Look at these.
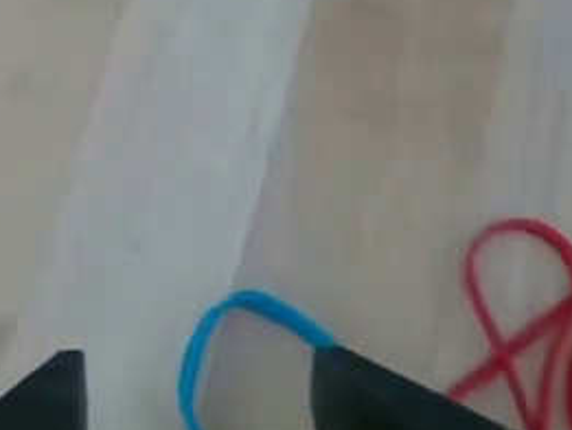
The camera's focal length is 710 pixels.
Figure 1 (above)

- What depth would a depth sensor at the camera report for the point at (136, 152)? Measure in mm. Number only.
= 173
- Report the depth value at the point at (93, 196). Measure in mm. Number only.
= 169
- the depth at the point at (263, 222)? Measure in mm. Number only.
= 171
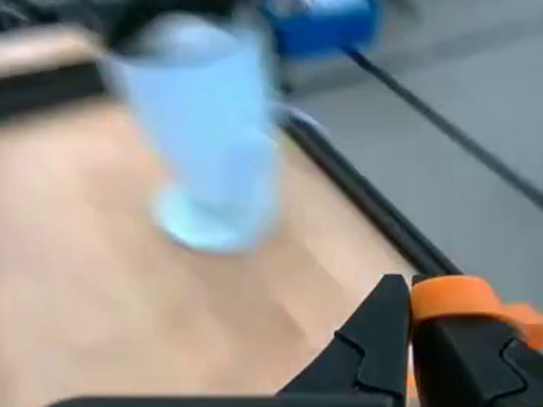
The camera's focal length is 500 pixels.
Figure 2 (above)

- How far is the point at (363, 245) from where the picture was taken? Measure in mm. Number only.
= 434
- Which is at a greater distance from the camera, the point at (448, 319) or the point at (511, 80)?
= point at (511, 80)
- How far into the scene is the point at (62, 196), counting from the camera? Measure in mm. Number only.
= 490
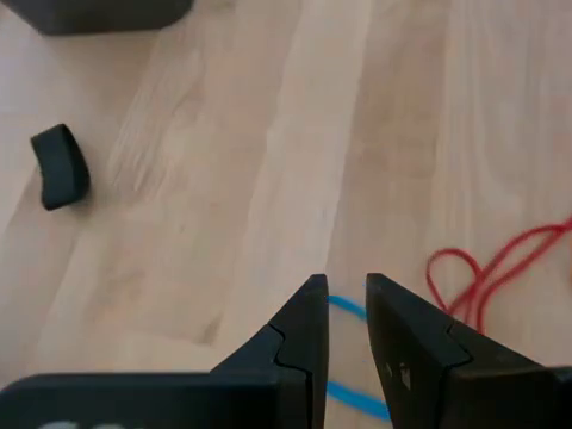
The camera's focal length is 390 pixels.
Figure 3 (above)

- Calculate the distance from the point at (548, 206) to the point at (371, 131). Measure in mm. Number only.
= 99
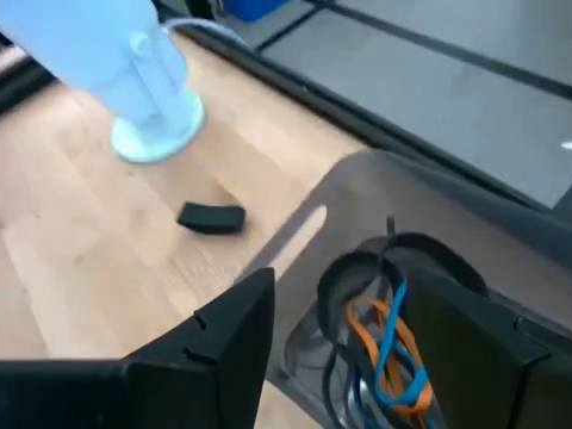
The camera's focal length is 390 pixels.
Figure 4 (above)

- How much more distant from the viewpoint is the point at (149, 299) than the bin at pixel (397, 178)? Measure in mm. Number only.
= 73
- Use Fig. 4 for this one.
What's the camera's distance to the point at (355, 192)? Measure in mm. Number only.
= 241
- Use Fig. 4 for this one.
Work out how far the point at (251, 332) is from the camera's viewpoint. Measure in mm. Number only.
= 79
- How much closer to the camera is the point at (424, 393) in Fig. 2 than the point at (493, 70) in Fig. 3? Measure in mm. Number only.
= 132
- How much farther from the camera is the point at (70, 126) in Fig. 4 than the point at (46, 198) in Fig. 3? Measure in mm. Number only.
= 253
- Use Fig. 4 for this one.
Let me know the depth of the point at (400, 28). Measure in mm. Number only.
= 1804
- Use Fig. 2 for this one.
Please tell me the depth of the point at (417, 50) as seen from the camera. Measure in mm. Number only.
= 2428
